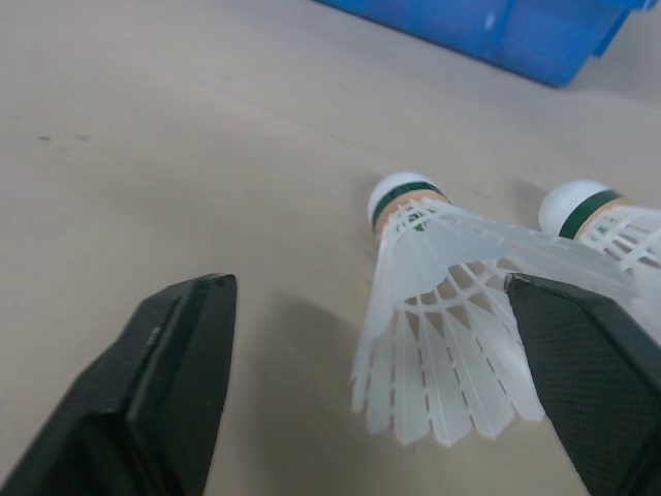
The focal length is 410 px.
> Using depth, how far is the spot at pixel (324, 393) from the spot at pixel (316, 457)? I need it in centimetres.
1.6 cm
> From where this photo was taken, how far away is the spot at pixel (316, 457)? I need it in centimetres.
9.1 cm
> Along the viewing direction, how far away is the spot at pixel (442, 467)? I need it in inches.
3.7 in
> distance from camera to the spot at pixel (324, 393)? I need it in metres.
0.103 m
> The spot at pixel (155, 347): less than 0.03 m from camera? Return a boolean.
false
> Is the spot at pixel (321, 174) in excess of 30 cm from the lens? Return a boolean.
false
